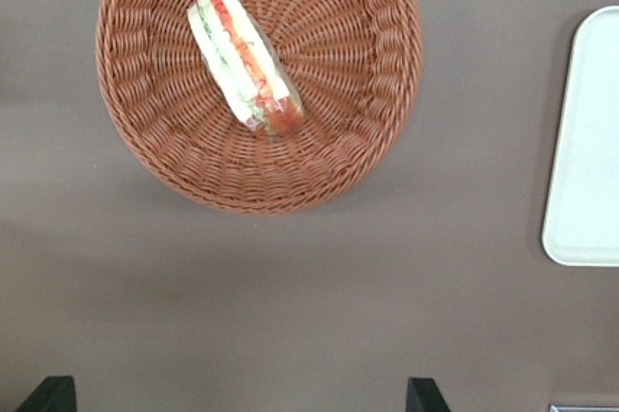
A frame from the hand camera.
* **lateral and vertical TCP move to the sandwich at pixel (243, 58) (mm; count right and up as positive):** [-22, 123]
* **lateral and vertical TCP move to the basket at pixel (349, 127) (mm; count right and up as positive):** [76, 64]
* **tool tip to the basket at pixel (349, 127) along axis (mm):** 409
* **approach-axis distance from fingertips to the sandwich at pixel (243, 58) (mm):** 324
